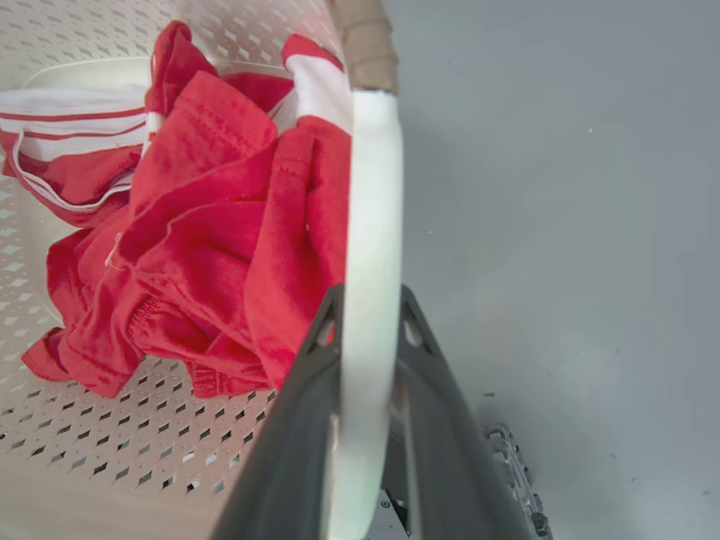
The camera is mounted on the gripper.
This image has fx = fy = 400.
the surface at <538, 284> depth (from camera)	17.3 in
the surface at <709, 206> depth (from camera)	15.6 in
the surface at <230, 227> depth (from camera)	6.6 in
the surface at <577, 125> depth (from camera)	16.2 in
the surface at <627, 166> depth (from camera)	16.0 in
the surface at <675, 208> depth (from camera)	15.9 in
